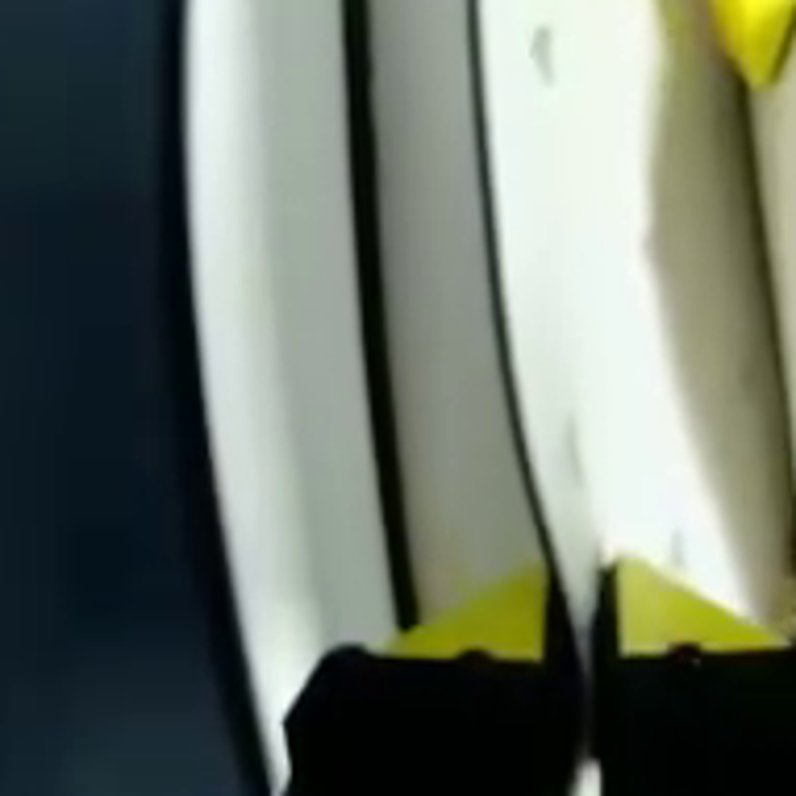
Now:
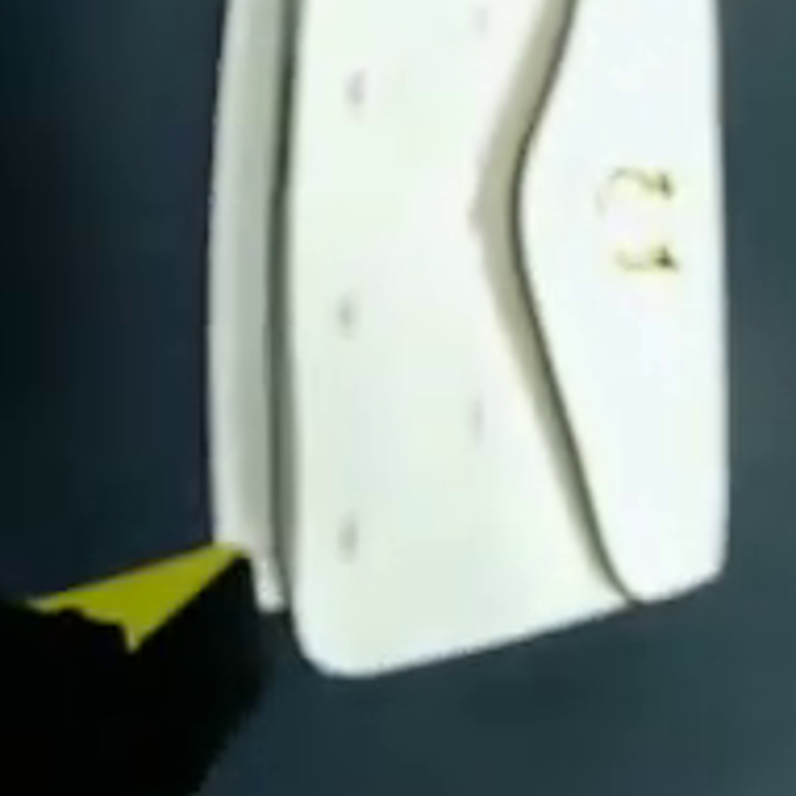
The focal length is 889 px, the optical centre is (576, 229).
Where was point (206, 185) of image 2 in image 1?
[170, 186]
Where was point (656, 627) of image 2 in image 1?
hidden
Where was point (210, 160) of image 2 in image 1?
[176, 146]
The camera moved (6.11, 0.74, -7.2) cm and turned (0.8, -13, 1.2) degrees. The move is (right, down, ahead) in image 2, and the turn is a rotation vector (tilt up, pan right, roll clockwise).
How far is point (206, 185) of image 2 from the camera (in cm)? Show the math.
Same point in image 1: (170, 186)
Lens distortion: too large to triangulate
Estimated depth ~ 21.2 cm
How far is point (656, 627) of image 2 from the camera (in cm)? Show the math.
Same point in image 1: hidden, so can't triangulate
Estimated depth ~ 28.2 cm
